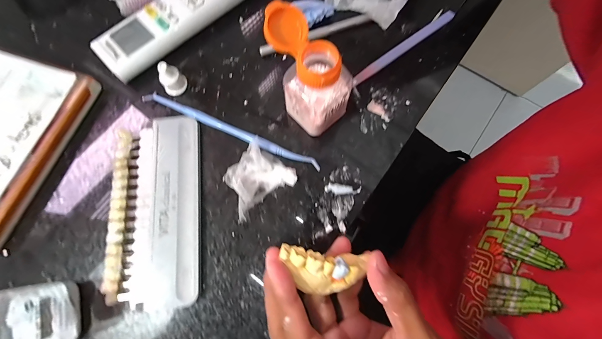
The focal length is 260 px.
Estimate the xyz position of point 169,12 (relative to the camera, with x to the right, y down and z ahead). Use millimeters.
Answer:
(-121, -144, 240)

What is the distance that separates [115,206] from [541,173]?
395 mm

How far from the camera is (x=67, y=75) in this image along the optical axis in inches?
8.76

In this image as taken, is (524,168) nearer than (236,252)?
No

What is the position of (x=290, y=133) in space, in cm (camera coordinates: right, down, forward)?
(-0.9, -3.1, 22.8)

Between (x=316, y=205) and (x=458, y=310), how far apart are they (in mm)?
229

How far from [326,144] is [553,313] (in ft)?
0.64

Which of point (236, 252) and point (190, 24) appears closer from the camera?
point (236, 252)

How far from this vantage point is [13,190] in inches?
7.84

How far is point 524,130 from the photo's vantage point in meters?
0.29

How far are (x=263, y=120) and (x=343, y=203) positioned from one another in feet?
0.33

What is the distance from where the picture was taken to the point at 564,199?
211mm

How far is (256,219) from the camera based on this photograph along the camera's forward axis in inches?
8.17

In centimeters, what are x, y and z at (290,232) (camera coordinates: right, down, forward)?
(-0.8, 4.9, 20.4)

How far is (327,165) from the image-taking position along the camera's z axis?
0.22 m

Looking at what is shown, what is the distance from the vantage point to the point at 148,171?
214 mm

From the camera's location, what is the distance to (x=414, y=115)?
23.1 cm

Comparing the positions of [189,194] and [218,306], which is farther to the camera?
[189,194]

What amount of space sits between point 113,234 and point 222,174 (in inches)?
3.56

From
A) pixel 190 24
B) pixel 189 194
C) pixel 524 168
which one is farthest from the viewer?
pixel 524 168

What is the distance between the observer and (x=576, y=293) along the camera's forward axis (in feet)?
0.55

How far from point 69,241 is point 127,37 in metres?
0.18

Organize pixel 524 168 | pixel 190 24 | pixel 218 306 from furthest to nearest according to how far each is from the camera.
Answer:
1. pixel 524 168
2. pixel 190 24
3. pixel 218 306
